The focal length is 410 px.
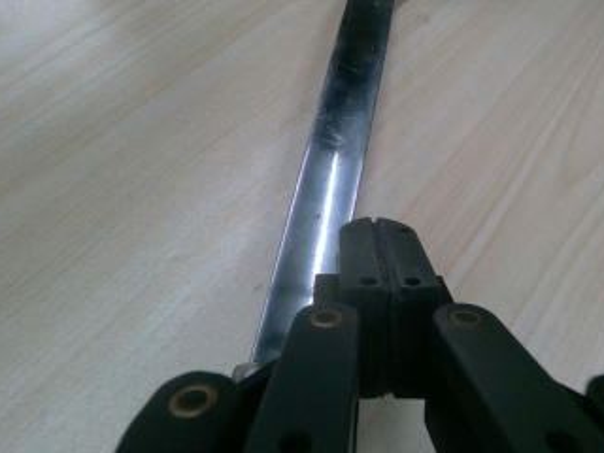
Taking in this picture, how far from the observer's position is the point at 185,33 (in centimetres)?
14.4

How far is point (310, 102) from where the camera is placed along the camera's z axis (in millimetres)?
140

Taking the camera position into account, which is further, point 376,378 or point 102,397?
point 102,397

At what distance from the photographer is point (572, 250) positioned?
13.2 centimetres

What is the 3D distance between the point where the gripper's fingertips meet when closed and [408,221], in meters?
0.03

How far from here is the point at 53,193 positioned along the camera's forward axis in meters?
0.12

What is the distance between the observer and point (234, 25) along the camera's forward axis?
14.8 centimetres

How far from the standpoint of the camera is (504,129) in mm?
146

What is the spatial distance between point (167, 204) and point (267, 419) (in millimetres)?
86

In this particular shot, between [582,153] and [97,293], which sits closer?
[97,293]

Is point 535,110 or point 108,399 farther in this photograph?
point 535,110

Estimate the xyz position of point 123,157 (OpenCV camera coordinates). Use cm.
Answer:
(-5.3, -2.1, 12.6)

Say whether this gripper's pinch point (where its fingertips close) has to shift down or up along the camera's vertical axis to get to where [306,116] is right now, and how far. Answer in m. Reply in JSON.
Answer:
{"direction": "up", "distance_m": 0.045}

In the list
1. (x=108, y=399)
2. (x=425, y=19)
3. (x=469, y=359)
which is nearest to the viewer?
(x=469, y=359)

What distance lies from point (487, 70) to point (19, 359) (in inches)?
6.96

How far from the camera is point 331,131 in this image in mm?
132

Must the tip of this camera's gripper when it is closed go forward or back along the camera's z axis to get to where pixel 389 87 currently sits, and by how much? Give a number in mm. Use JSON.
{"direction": "forward", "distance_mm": 34}

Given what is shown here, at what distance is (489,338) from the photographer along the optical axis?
0.06m

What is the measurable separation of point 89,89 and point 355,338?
0.386ft

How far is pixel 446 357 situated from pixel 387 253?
28 mm

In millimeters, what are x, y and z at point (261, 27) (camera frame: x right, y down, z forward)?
(-14, -72, 149)

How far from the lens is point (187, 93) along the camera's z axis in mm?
136

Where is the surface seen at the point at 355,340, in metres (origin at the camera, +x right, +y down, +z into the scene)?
(0.009, 0.018, 0.064)

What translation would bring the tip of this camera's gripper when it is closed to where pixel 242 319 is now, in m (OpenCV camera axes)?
(-0.035, 0.018, 0.002)

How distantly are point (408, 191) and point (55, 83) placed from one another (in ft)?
0.38

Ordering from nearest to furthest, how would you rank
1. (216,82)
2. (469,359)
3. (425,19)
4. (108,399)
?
(469,359)
(108,399)
(216,82)
(425,19)

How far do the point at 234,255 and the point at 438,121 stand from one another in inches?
3.37
